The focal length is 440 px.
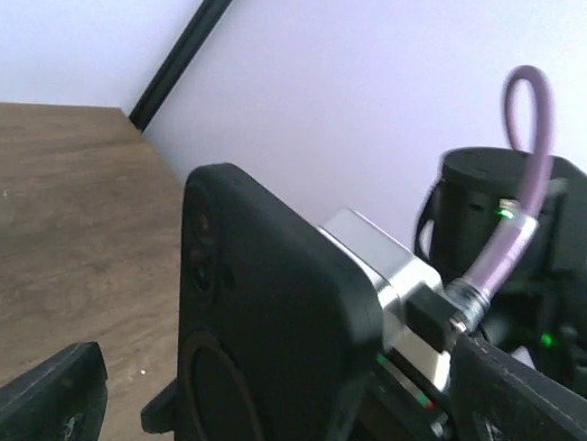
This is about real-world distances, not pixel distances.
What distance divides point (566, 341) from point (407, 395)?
0.103 metres

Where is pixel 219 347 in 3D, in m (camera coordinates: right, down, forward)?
(-0.022, 0.038, 0.132)

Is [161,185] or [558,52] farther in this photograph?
[161,185]

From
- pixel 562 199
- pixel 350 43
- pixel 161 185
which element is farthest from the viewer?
pixel 161 185

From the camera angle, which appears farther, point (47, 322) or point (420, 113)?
point (420, 113)

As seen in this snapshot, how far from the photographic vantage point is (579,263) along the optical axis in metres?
0.222

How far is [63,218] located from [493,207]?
0.512 m

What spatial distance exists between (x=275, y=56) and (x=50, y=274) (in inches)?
18.87

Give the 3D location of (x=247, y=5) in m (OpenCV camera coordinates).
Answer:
(-0.079, -0.367, 0.733)

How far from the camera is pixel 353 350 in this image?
91 mm

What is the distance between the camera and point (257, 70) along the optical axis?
743 mm

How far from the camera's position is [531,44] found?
1.871 ft

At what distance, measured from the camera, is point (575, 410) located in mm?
64

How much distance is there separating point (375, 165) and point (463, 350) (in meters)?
0.613

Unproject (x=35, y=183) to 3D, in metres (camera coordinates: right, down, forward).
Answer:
(-0.336, -0.048, 0.551)

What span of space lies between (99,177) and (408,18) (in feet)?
1.672

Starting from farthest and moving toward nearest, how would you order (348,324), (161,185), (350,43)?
(161,185), (350,43), (348,324)

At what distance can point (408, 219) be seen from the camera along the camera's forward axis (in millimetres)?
673

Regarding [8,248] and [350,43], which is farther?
[350,43]

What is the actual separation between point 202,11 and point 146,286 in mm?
481

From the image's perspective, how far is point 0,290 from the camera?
43.1 cm

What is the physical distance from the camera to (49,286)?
1.543 ft

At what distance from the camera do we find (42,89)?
0.642 meters
